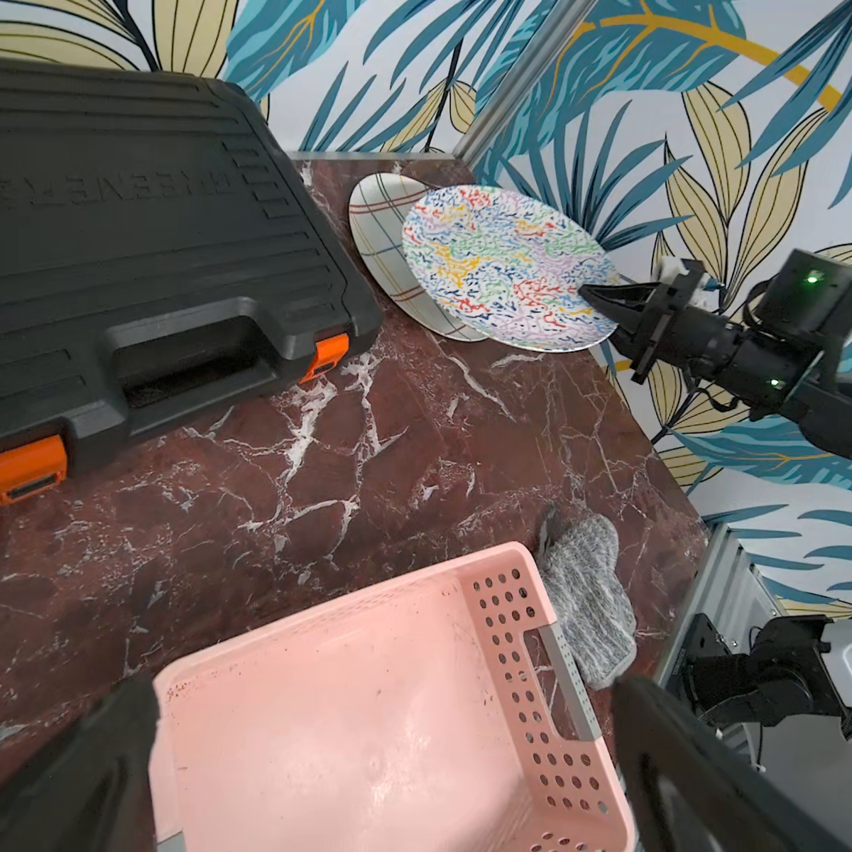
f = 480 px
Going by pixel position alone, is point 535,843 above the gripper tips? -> no
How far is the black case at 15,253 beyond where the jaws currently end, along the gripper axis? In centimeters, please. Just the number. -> 23.5
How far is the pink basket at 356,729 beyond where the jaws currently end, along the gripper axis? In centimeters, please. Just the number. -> 15.4
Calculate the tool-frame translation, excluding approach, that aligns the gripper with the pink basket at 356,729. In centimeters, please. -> left by 1.8, down by 25.4
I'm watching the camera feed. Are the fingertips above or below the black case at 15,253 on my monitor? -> below
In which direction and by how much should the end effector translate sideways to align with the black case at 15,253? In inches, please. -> left by 8.6
